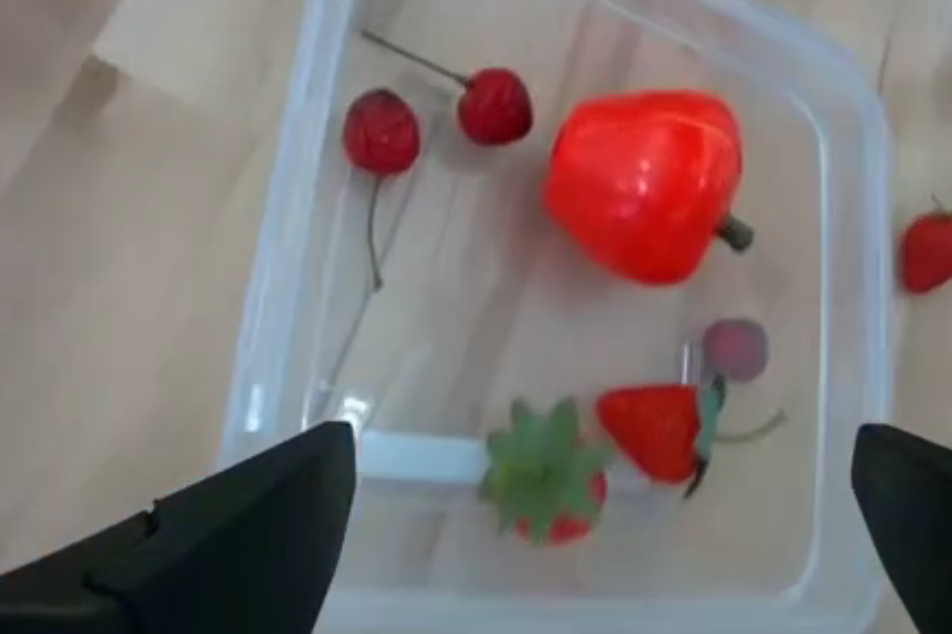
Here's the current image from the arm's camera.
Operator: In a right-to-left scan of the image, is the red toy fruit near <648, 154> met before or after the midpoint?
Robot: before
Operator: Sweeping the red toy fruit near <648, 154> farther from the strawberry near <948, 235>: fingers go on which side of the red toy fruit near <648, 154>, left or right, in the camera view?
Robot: right
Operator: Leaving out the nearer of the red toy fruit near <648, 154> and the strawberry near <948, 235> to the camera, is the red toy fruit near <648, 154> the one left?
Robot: no
